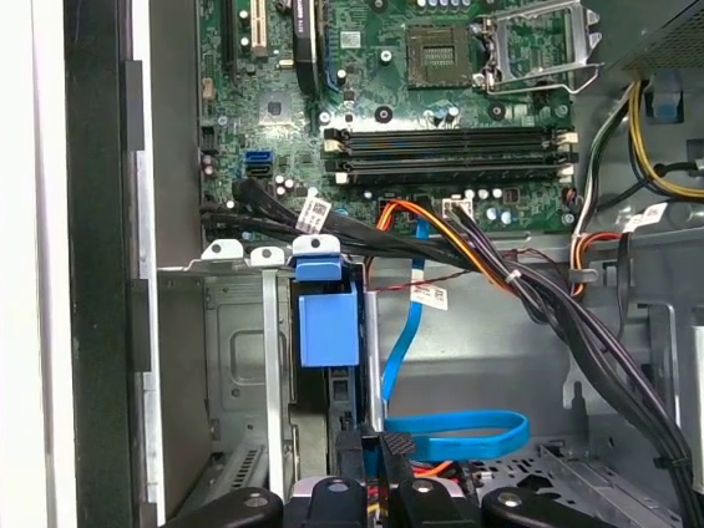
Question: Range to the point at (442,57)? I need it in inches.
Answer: 13.0in.

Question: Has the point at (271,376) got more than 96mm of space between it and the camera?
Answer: Yep.

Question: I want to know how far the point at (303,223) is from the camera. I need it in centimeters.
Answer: 25.7cm.

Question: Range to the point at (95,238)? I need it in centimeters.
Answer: 16.2cm.

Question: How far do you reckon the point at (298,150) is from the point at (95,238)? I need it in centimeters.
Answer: 18.3cm.

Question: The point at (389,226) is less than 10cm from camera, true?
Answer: Nope.

